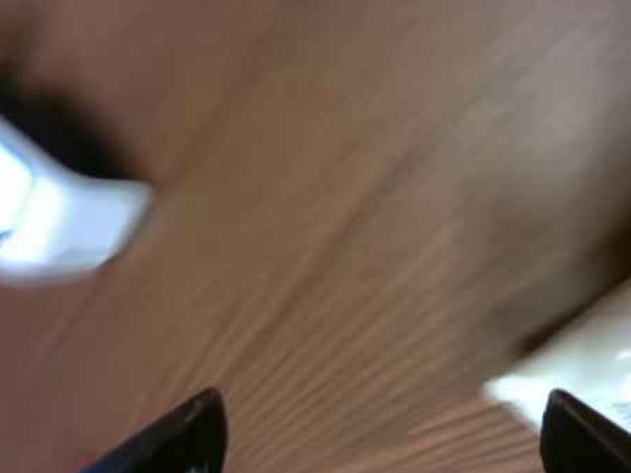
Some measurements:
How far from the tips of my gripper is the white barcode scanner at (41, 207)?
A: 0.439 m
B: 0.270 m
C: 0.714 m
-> B
